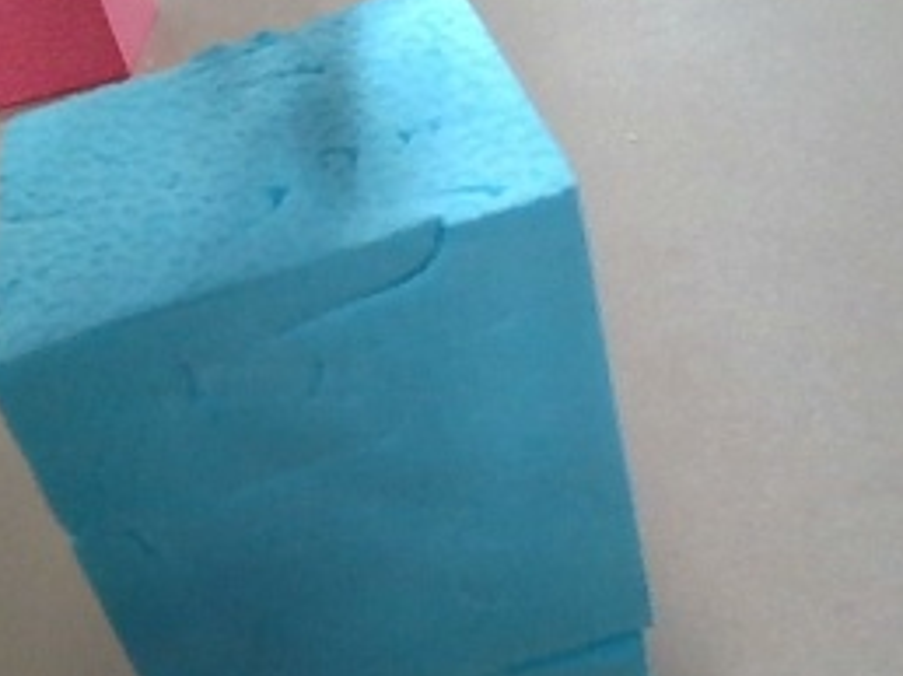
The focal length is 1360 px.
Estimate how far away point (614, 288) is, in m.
0.319
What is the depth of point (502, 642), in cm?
16.2
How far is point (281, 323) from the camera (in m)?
0.130
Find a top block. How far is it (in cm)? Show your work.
Pixel: (306, 383)
Edges: (25, 456), (592, 288)
Size in pixels = √((592 − 25)² + (456 − 288)²) = 591 px
True size ≈ 5.8 cm
Depth = focal length × true size ÷ size in pixels = 1360 × 5.8 ÷ 591 = 13.3 cm
